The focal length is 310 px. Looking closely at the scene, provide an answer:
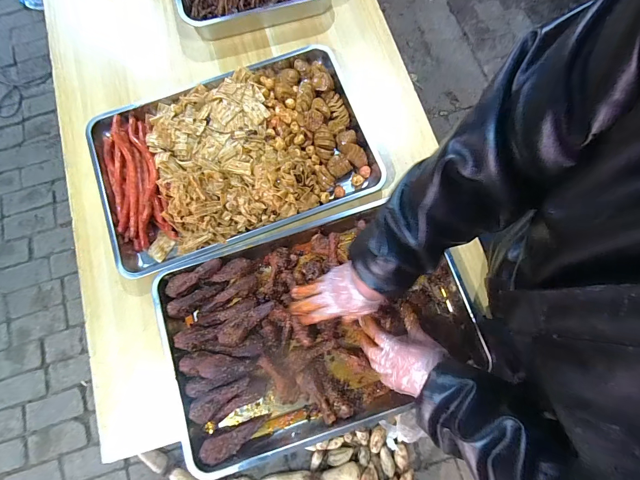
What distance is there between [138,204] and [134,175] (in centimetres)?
6.3

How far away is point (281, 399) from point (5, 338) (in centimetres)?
153.7

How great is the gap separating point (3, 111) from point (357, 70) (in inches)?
78.86

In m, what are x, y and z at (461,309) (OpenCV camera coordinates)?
(0.288, 0.141, 0.627)

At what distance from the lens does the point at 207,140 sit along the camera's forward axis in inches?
26.77

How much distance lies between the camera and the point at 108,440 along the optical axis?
23.09 inches

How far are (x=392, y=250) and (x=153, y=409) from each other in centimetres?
56.1

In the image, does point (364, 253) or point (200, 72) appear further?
point (200, 72)

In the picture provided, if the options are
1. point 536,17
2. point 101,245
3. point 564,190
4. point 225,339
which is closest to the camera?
point 564,190

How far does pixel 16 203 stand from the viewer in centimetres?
151.0

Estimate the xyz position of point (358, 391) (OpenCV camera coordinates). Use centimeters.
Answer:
(7.6, 29.9, 60.7)

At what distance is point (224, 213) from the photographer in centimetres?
65.0

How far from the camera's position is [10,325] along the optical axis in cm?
137.8

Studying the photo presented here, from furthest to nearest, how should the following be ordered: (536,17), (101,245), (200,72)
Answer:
(536,17)
(200,72)
(101,245)

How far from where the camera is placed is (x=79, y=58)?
2.638 ft

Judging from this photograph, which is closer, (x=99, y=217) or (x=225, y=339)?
(x=225, y=339)

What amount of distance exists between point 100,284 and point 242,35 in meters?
0.692

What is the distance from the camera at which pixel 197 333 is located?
59.3cm

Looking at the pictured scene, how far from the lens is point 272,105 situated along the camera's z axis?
27.98 inches

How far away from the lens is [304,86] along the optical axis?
2.331 ft

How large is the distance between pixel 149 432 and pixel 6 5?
8.697 ft

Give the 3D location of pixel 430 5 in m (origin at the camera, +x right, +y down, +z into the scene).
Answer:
(0.608, -1.287, 1.689)

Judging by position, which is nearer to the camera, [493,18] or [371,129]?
[371,129]
